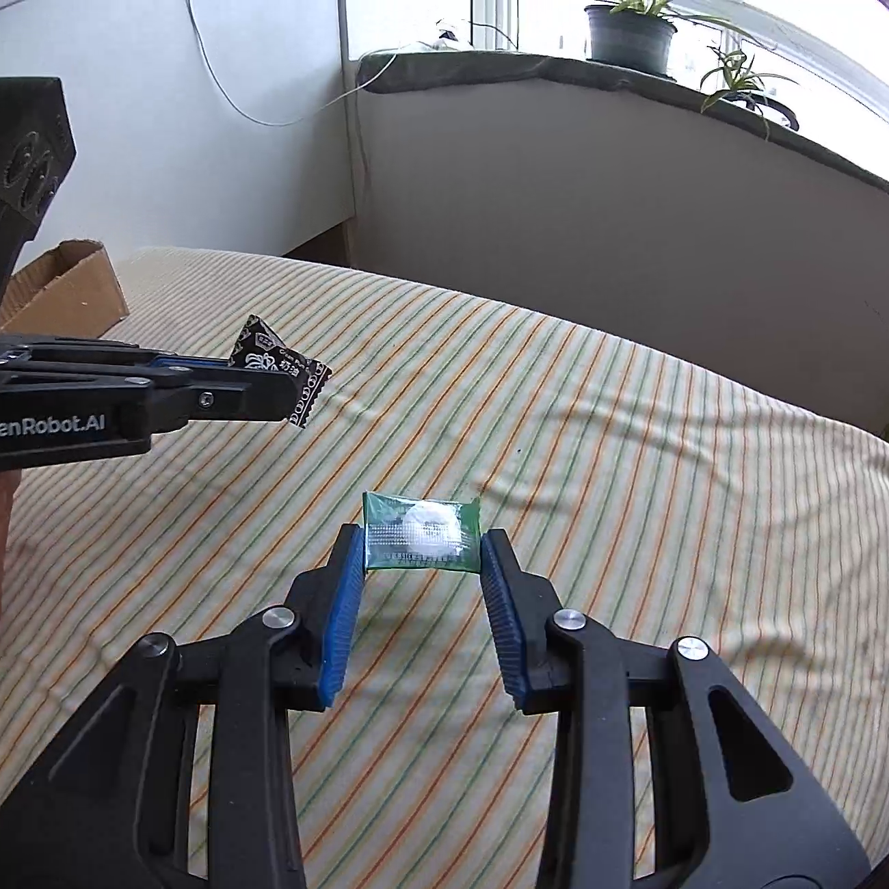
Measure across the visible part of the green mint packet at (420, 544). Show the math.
Actual size: about 2.2 cm
Opposite edges: (420, 569), (422, 499)
Size in pixels = sqrt((422 - 420)^2 + (569 - 499)^2) = 70 px
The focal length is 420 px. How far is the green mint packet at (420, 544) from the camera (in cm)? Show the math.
Depth = focal length * actual size / size in pixels = 420 * 2.2 / 70 = 13.2 cm
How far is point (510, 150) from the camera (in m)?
0.504
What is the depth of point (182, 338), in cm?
24.2
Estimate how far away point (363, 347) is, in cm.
22.4
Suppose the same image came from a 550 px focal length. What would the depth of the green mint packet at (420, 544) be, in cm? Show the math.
Depth = focal length * actual size / size in pixels = 550 * 2.2 / 70 = 17.3 cm
